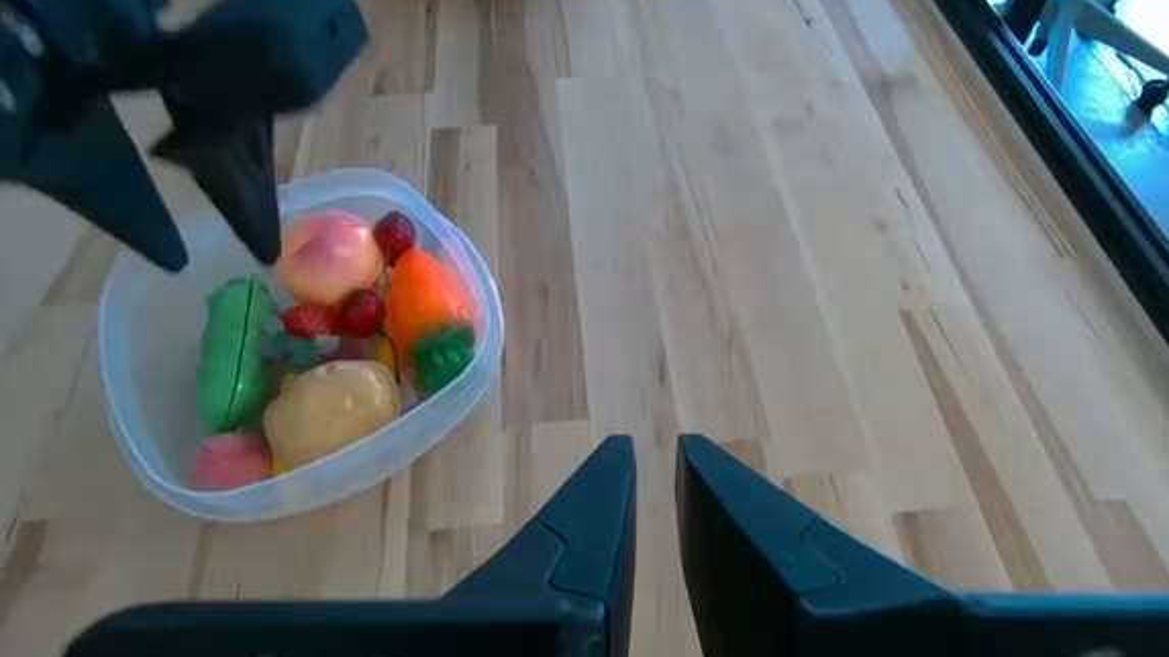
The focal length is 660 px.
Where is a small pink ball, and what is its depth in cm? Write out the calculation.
Position in the image: (231, 466)
Edges: (196, 462), (272, 462)
Size in pixels = 272 − 196 = 76 px
Real size ≈ 3.2 cm
Depth = focal length × real size / size in pixels = 660 × 3.2 / 76 = 27.8 cm
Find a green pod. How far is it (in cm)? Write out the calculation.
Position in the image: (235, 386)
Edges: (201, 354), (263, 357)
Size in pixels = √((263 − 201)² + (357 − 354)²) = 62 px
Real size ≈ 3.0 cm
Depth = focal length × real size / size in pixels = 660 × 3.0 / 62 = 31.9 cm
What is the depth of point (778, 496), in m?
0.081
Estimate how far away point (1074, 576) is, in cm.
29.1
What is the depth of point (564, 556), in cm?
6.6
